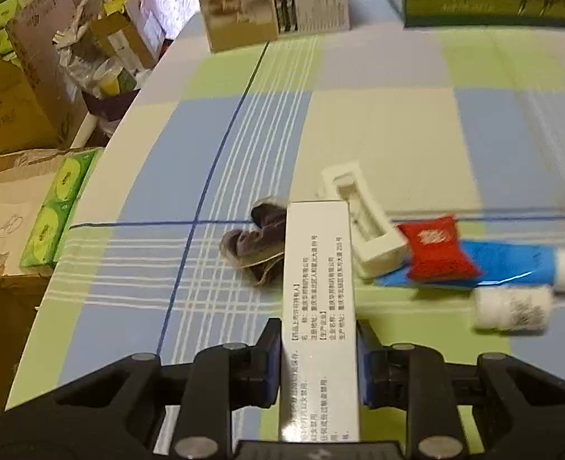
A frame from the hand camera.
<question>nearer the camera? the surface at (86, 17) or the white medicine carton at (318, 296)
Options: the surface at (86, 17) | the white medicine carton at (318, 296)</question>
<answer>the white medicine carton at (318, 296)</answer>
<question>Is the surface at (60, 28) nearer to the point the photo was taken from than the surface at (332, 214)?
Options: Yes | No</question>
<answer>No</answer>
<question>Camera distance of the surface at (188, 358)?
Options: 25.1 cm | 16.8 cm</question>
<answer>25.1 cm</answer>
<question>camera to the surface at (446, 52) distance pls
Options: 170.7 cm | 85.8 cm | 43.2 cm</question>
<answer>43.2 cm</answer>
<question>Farther one, the surface at (4, 1) or the surface at (153, 79)?
Options: the surface at (153, 79) | the surface at (4, 1)</question>
<answer>the surface at (4, 1)</answer>
